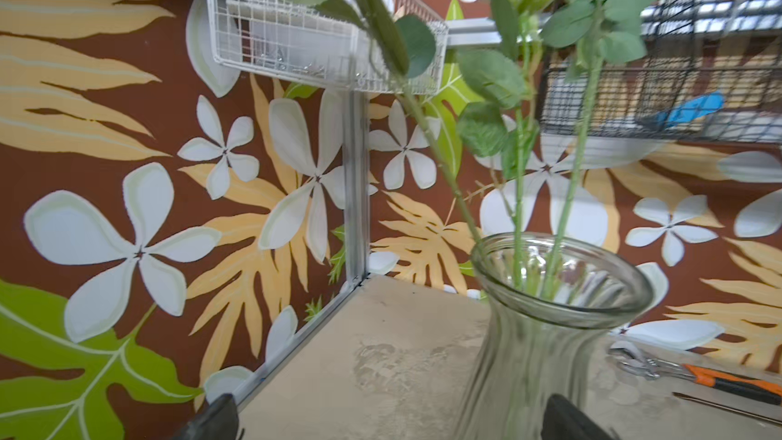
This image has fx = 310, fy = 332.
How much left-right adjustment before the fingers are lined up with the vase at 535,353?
right: 86 mm

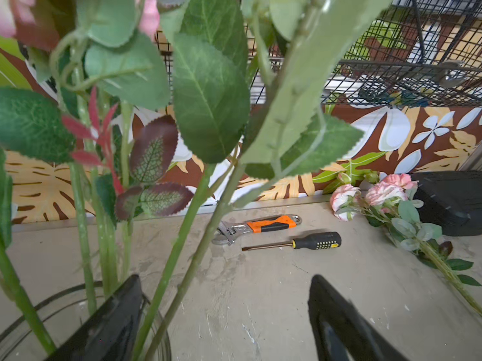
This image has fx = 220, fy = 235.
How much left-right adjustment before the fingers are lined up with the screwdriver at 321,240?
right: 180 mm

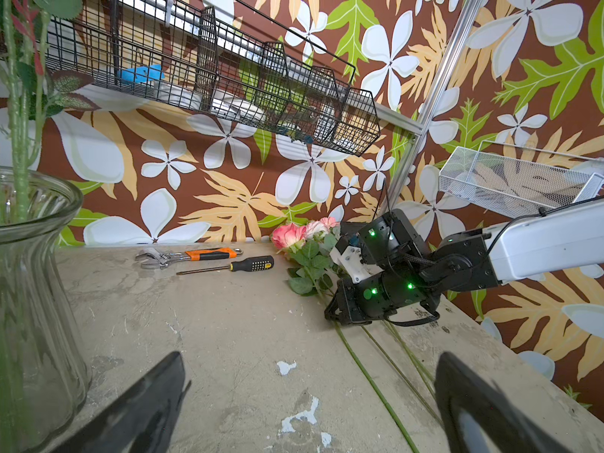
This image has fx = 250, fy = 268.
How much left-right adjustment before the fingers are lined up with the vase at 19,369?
left: 227 mm

